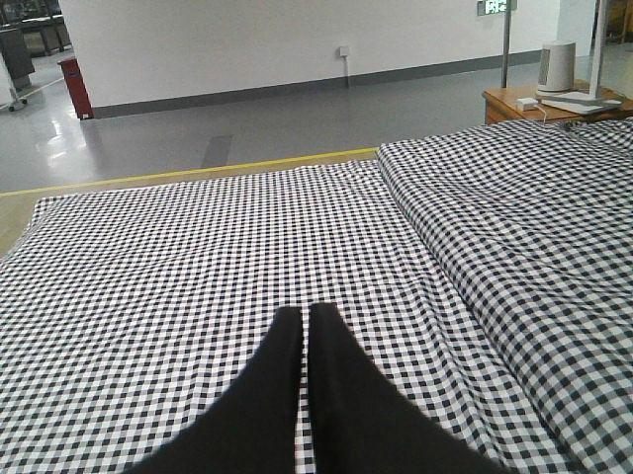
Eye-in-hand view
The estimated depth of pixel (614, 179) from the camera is 98.1 centimeters.
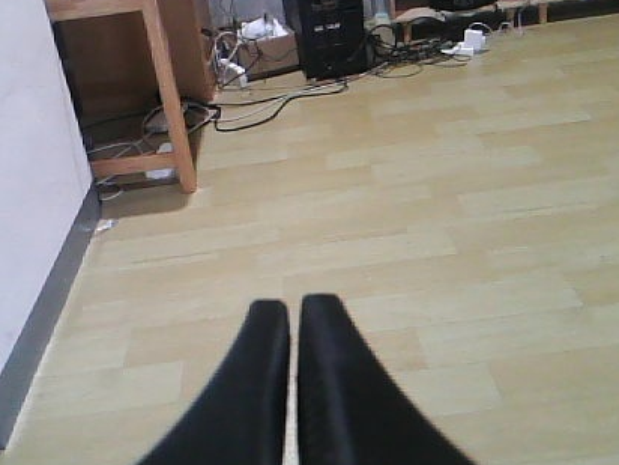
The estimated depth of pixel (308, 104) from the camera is 273.5 centimeters.
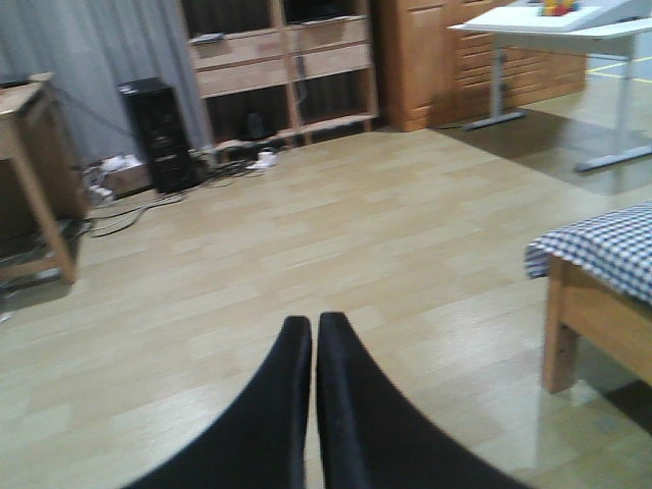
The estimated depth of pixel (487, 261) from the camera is 186.1 centimeters.
